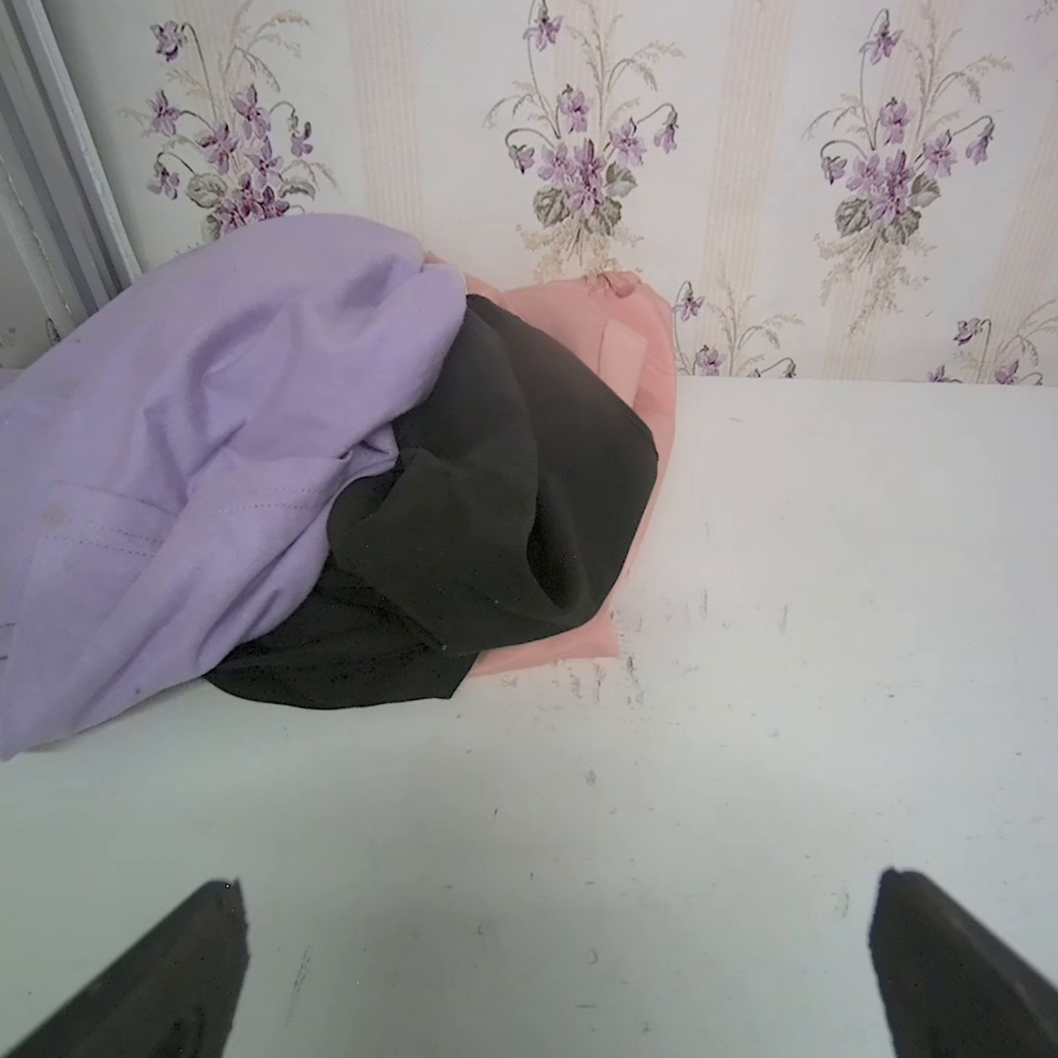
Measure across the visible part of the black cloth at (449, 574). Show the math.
Physical span ~ 17.3 cm
Endpoints: (359, 705), (591, 371)
Span in pixels = sqrt((591 - 359)**2 + (705 - 371)**2) = 407 px
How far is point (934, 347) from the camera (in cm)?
49.7
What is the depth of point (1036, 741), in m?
0.259
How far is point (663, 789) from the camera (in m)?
0.241
